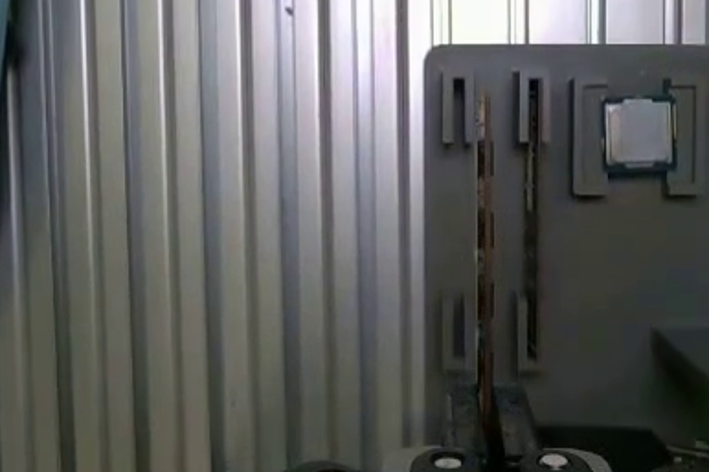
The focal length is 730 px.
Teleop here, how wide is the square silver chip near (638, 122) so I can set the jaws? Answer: roughly 33 mm
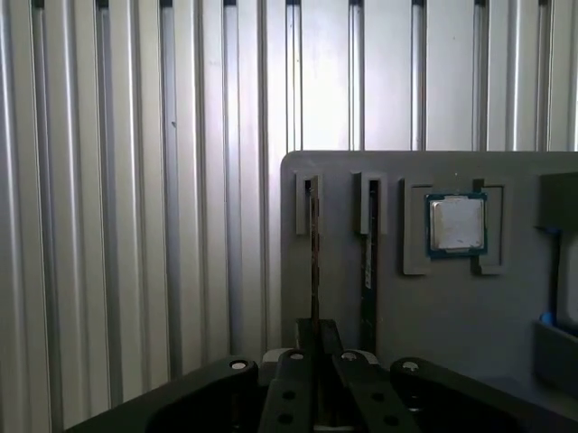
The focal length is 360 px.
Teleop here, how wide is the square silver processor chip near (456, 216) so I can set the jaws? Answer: roughly 32 mm
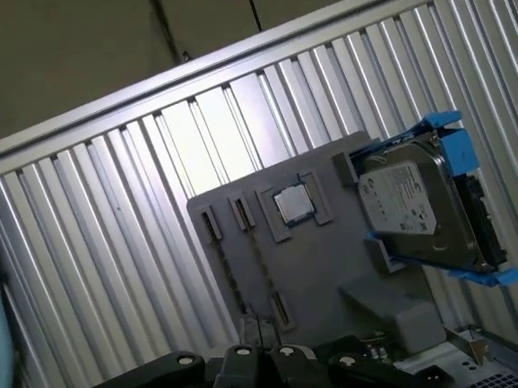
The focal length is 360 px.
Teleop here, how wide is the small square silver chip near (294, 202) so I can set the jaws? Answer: roughly 33 mm
